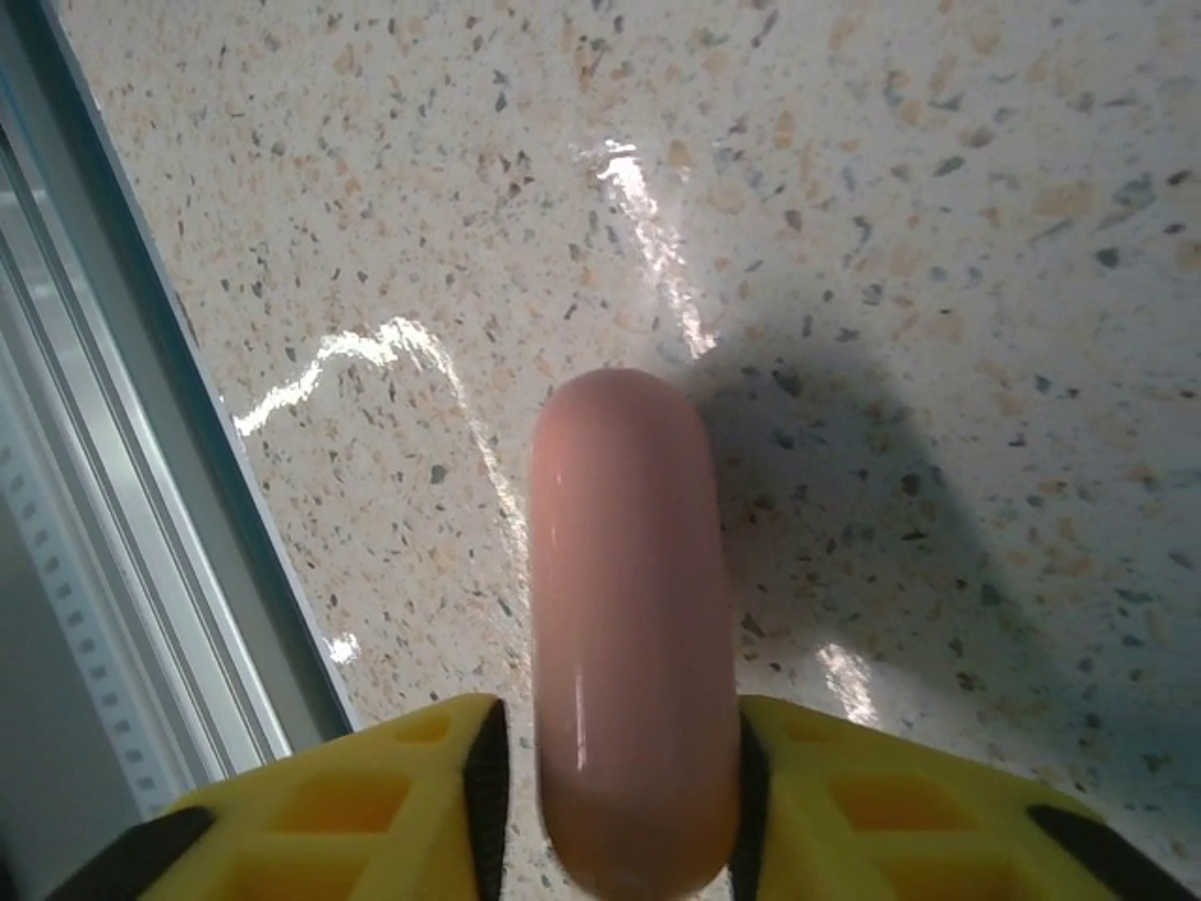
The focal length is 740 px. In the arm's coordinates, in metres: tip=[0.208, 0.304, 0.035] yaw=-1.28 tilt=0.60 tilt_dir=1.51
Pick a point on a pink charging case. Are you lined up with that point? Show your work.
Pink charging case: at (629, 622)
Spot straight below the gripper: (709, 637)
Offset right in the image ~ 0.010 m (measured parallel to the ground, though from here the point appears left of the landing spot)
Offset up in the image ~ 0.023 m
Image right, in the arm's axes = (cos(yaw), sin(yaw)) = (cos(-1.28), sin(-1.28)) = (0.287, -0.958)
Image up, in the arm's axes = (-sin(yaw), cos(yaw)) = (0.958, 0.287)
Move = offset right * image right + offset up * image up = 0.010 * (0.287, -0.958) + 0.023 * (0.958, 0.287) = (0.025, -0.003) m
Goal = tip + move = (0.208, 0.304) + (0.025, -0.003) = (0.233, 0.301) m
Distance to move = sqrt(0.025**2 + (-0.003)**2) = 0.025 m
Lined up (within 0.02 m)? 0.025 >= 0.02, so no
